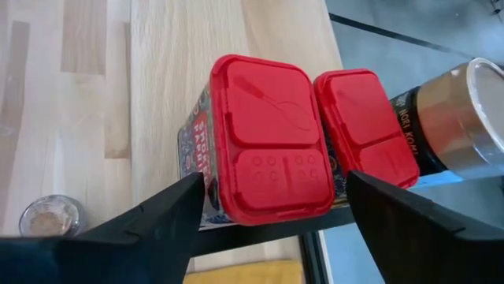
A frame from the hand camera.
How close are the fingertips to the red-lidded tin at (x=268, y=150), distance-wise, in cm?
2.1
